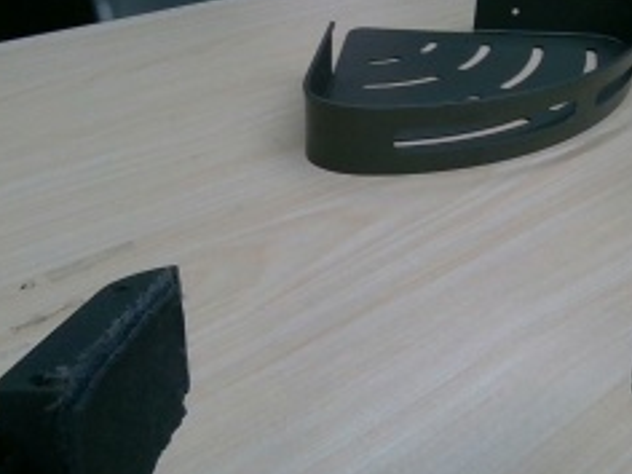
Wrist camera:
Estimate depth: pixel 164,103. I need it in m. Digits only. 0.396
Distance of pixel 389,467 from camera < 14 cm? No.
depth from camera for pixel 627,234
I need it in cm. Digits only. 27.2
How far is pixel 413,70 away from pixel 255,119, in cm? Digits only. 12.7
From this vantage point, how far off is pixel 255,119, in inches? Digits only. 14.7
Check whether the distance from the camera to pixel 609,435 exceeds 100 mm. Yes.
